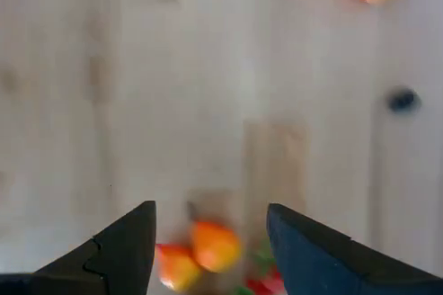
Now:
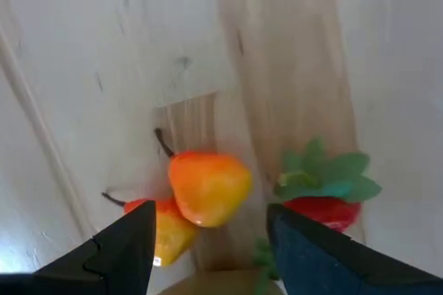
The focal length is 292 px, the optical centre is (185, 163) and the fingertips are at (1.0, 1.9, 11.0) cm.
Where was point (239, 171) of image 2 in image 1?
[234, 242]
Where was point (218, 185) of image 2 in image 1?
[221, 247]
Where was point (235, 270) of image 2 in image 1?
out of view
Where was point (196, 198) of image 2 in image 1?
[206, 251]
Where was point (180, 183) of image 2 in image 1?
[197, 240]
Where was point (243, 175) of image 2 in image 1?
[237, 245]
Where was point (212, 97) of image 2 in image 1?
[227, 192]
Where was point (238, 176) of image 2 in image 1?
[233, 245]
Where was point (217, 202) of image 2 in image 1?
[219, 257]
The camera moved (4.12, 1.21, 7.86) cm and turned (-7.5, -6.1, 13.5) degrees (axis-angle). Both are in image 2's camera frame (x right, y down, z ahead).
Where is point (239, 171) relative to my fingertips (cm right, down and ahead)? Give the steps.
In image 1: (234, 242)
Lens distortion: small
Without the rotation = (234, 242) rotated by (7.5, 6.1, -13.5) degrees = (278, 187)
Parallax in x = 278 - 239 = 39 px
Pixels from centre = 278 - 185 = 93 px
Depth = (focal length × move right - pixels from centre × move ahead) / parallax = (292 × 4.12 - 93 × 7.86) / 39 = (1203.04 - 730.98) / 39 = 472.06 / 39 = 12.1 cm
Right of the camera = (x - centre x) × depth / focal length = (239 - 185) × 12.1 / 292 = 2.2 cm
Down from the camera = (y - centre y) × depth / focal length = (171 - 163) × 12.1 / 292 = 0.3 cm
Offset = (right, down, depth) - fingertips = (2.2, 0.3, 12.1) - (1.0, 1.9, 11.0) = (1.2, -1.6, 1.1) cm
Between the fingers? no
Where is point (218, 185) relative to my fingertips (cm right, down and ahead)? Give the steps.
In image 1: (221, 247)
Lens distortion: small
Without the rotation = (221, 247) rotated by (7.5, 6.1, -13.5) degrees = (266, 194)
Parallax in x = 266 - 218 = 48 px
Pixels from centre = 266 - 185 = 81 px
Depth = (focal length × move right - pixels from centre × move ahead) / parallax = (292 × 4.12 - 81 × 7.86) / 48 = (1203.04 - 636.66) / 48 = 566.38 / 48 = 11.8 cm
Right of the camera = (x - centre x) × depth / focal length = (218 - 185) × 11.8 / 292 = 1.3 cm
Down from the camera = (y - centre y) × depth / focal length = (185 - 163) × 11.8 / 292 = 0.9 cm
Offset = (right, down, depth) - fingertips = (1.3, 0.9, 11.8) - (1.0, 1.9, 11.0) = (0.3, -1.0, 0.8) cm
Between the fingers? maybe
